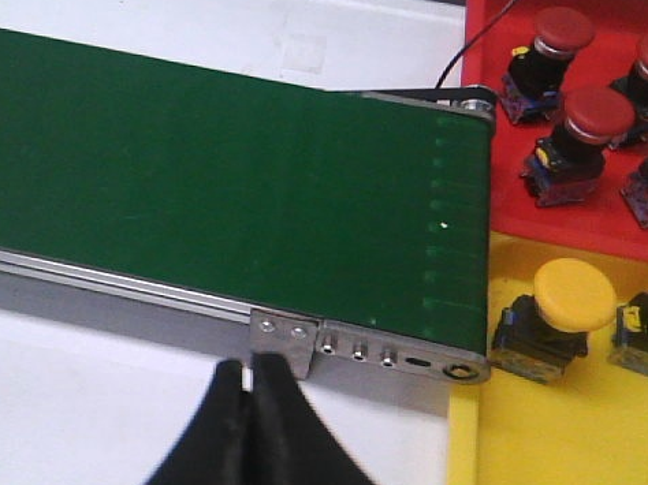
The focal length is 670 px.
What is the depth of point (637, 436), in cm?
35.7
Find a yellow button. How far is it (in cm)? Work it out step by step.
Pixel: (576, 299)
Edges: (535, 295), (614, 295)
Span in the image = 614 − 535 = 79 px
Physical span ≈ 3.6 cm
Distance = focal length × physical span / span in the image = 670 × 3.6 / 79 = 30.5 cm
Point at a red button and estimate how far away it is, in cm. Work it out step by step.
Pixel: (565, 29)
Edges: (536, 30), (594, 30)
Span in the image = 594 − 536 = 58 px
Physical span ≈ 3.4 cm
Distance = focal length × physical span / span in the image = 670 × 3.4 / 58 = 39.3 cm
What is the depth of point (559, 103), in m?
0.467
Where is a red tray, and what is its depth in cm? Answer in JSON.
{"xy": [600, 224], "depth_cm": 43.1}
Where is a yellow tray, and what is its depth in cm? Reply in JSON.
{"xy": [568, 470], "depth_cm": 34.6}
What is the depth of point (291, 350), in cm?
33.8
